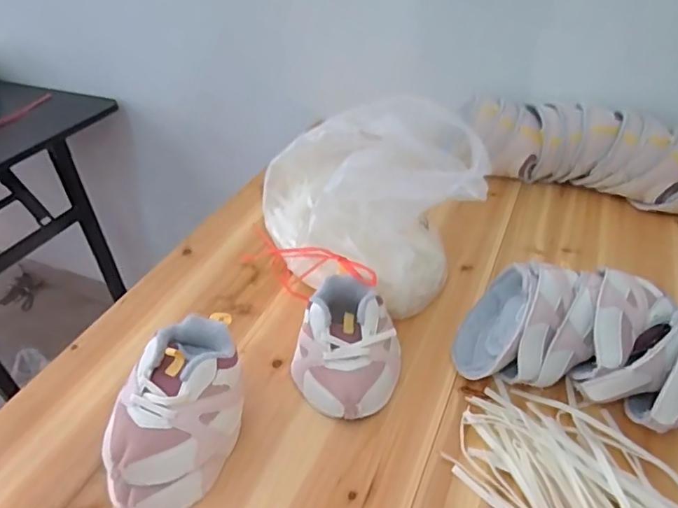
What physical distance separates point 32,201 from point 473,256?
3.384ft

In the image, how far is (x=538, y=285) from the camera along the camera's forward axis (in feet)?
1.51

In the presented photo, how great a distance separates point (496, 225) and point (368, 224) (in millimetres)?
223

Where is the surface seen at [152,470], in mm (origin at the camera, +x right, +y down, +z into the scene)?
(-143, 167, 406)

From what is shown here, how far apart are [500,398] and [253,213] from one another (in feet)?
1.35

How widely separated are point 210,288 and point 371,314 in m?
0.22

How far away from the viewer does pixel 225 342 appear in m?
0.45

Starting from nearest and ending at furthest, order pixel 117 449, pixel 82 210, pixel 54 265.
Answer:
pixel 117 449
pixel 82 210
pixel 54 265

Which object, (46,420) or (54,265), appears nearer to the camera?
(46,420)

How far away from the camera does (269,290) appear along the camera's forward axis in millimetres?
607

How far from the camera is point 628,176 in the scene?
2.221 feet

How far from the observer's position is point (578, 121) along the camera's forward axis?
698 millimetres

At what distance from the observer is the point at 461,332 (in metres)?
0.54

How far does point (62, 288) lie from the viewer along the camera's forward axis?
6.159 feet

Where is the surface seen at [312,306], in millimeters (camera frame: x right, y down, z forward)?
(-26, 50, 500)

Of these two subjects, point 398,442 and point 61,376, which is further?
point 61,376

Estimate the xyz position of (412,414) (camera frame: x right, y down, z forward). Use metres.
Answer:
(0.067, 0.146, 0.470)

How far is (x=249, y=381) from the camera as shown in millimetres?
509

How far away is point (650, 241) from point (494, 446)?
0.39m

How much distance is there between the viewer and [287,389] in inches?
19.77

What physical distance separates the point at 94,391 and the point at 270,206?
307 millimetres

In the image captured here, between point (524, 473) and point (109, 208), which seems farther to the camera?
point (109, 208)

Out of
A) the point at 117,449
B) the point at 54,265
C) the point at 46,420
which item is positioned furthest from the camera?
the point at 54,265
